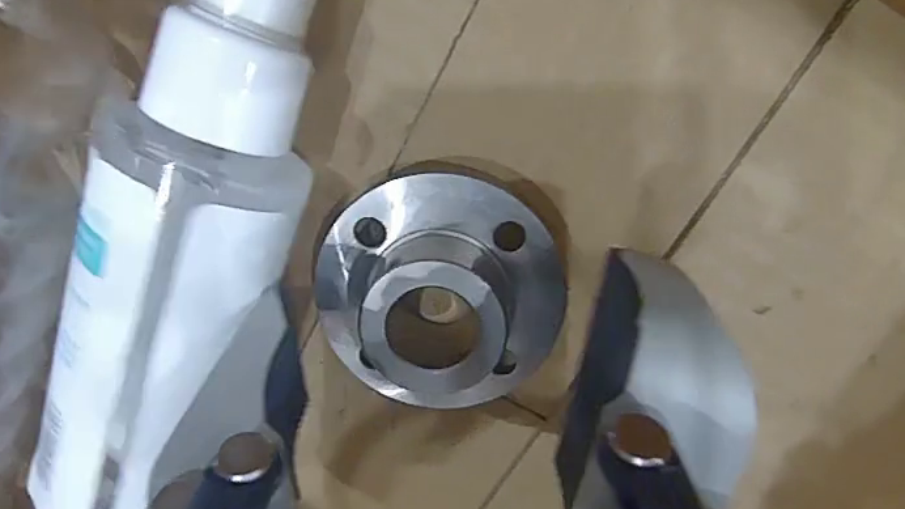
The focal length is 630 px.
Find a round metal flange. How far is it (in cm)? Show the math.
Pixel: (437, 281)
Endpoints: (315, 289), (565, 289)
Size in the image = 565 - 315 = 250 px
Actual size ≈ 5.2 cm
Depth = focal length * actual size / size in the image = 630 * 5.2 / 250 = 13.1 cm
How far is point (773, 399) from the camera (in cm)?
14.6
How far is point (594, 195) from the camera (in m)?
0.134
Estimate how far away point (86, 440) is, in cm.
12.6
